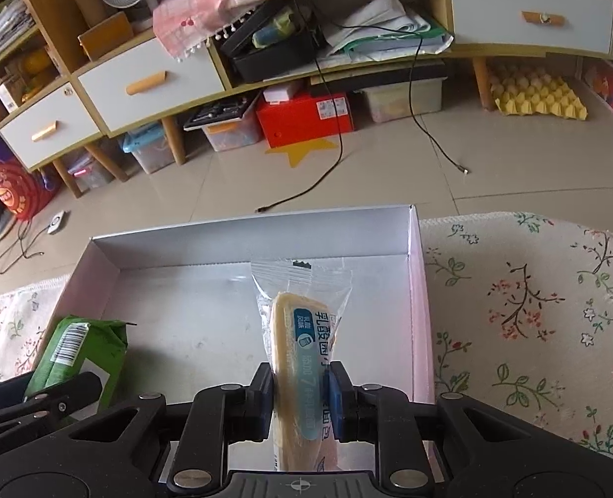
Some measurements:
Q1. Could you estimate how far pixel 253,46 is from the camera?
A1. 0.735 m

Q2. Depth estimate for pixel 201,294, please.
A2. 0.261 m

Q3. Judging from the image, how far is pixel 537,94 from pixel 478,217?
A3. 0.878 m

